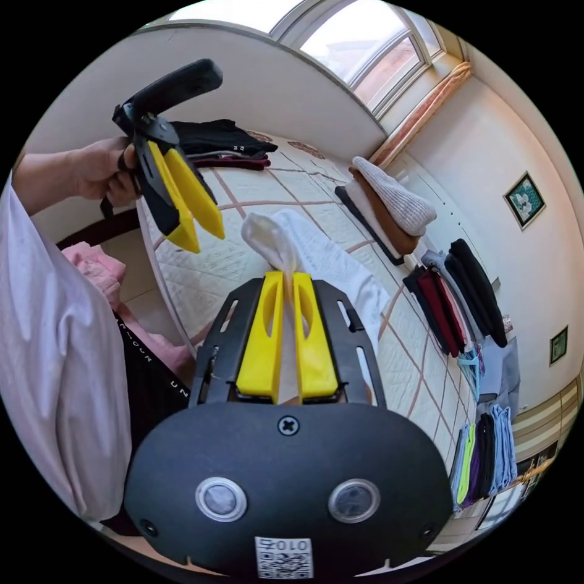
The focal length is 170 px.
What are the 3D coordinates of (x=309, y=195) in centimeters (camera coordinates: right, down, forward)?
(5.7, -31.3, 51.5)

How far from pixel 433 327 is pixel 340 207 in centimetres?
55.1

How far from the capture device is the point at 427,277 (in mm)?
513

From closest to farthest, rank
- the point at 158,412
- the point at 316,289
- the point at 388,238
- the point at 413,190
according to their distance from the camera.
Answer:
the point at 316,289
the point at 158,412
the point at 388,238
the point at 413,190

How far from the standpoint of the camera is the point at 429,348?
0.443 metres

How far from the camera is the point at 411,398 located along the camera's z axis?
29.9 cm

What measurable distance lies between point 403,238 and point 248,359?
63.8cm

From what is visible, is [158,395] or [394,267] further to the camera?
[394,267]

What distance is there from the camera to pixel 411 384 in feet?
1.041

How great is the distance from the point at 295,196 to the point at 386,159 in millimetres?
1713

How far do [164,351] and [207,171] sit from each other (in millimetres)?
451

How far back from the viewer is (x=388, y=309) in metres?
0.404

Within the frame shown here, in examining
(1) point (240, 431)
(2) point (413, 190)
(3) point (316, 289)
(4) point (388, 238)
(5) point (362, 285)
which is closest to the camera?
(1) point (240, 431)

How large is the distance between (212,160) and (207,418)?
50.7 cm

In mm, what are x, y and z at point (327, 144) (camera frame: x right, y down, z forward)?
(275, -1126, 1033)

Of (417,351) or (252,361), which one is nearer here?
(252,361)

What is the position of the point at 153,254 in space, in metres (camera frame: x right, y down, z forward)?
(-0.279, -0.079, 0.281)

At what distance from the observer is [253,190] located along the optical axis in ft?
1.243

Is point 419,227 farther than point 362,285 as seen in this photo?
Yes

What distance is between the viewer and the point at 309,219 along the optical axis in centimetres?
43.8

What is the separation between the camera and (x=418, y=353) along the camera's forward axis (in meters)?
0.392

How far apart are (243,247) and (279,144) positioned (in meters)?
0.800

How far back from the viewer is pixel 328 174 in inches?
28.83
